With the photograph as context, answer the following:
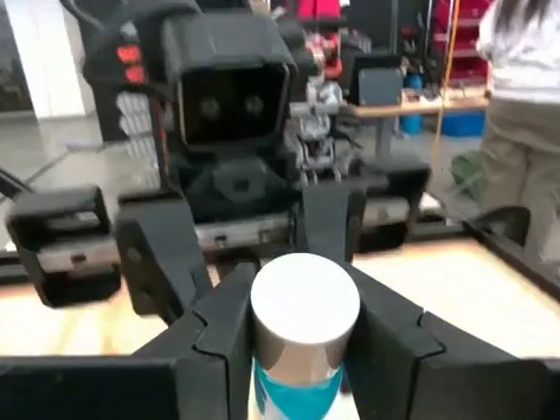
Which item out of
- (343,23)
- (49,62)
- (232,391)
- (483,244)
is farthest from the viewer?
(49,62)

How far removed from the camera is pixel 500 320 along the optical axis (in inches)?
16.30

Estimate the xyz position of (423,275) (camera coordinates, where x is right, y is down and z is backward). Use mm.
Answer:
(180, 82, -494)

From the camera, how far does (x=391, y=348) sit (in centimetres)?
6.8

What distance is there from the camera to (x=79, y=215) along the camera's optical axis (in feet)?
0.498

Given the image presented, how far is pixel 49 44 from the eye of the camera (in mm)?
4376

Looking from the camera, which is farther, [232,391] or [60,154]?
[60,154]

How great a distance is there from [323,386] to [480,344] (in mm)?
39

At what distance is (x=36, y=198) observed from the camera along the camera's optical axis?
148 mm

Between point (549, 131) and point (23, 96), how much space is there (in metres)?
5.410

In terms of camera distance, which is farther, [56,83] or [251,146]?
[56,83]

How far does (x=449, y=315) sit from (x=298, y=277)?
0.391 m

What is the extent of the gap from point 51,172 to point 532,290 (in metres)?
3.812

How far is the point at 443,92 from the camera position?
225.5 centimetres

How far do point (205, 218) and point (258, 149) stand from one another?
4.1 cm

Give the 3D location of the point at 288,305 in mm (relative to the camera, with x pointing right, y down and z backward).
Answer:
(2, 21, -83)

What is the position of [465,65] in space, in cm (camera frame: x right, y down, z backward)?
(185.9, -145.4, -395.3)

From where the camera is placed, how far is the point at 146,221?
14.2 centimetres

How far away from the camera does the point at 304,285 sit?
0.087 meters

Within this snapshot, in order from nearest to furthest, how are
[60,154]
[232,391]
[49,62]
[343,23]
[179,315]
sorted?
[232,391]
[179,315]
[343,23]
[60,154]
[49,62]

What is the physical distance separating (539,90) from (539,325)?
1240 millimetres

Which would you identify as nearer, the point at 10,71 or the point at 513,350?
the point at 513,350

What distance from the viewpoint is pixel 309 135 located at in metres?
2.066
